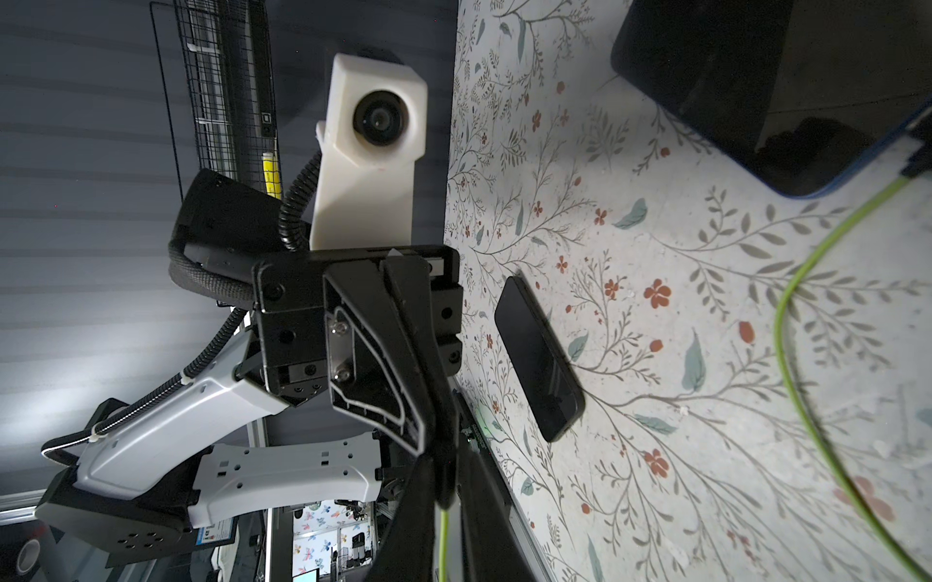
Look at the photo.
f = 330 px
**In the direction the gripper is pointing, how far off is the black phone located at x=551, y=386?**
Close to 15.7 centimetres.

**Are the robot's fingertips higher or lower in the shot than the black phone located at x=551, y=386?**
The robot's fingertips are lower in the shot.

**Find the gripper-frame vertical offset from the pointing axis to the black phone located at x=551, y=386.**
It's 11.4 centimetres down in the gripper's frame.

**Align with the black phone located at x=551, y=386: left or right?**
It's right for the black phone located at x=551, y=386.

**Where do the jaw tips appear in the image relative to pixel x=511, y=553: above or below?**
In the image, the jaw tips are above pixel x=511, y=553.

